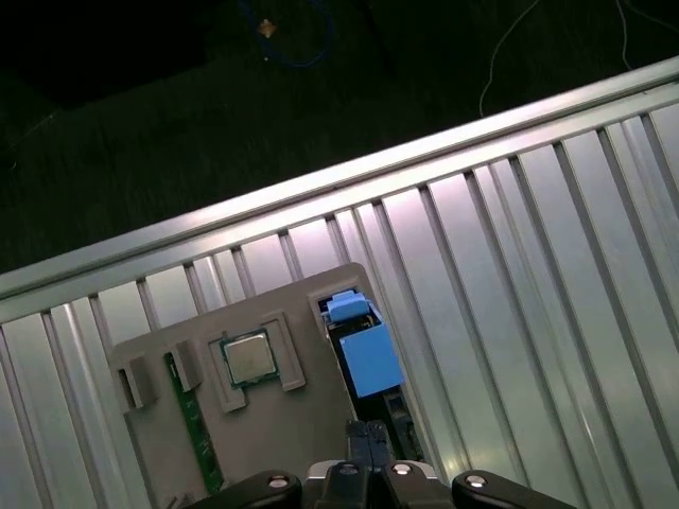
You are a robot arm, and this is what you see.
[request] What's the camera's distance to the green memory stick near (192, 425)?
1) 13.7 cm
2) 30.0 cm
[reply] 2) 30.0 cm
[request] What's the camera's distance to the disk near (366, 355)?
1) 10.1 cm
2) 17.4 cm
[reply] 2) 17.4 cm
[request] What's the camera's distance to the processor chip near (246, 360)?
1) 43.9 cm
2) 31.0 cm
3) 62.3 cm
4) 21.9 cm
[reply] 2) 31.0 cm
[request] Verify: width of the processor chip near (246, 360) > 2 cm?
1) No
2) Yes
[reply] 2) Yes
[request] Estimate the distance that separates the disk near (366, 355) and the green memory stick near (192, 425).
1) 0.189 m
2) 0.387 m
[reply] 1) 0.189 m
